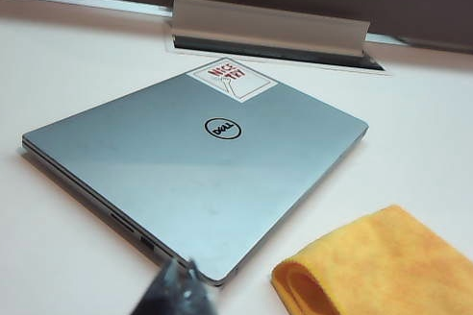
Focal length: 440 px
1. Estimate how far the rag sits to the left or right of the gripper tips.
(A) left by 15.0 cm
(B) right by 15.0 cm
B
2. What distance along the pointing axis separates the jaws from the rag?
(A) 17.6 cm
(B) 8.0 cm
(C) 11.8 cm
A
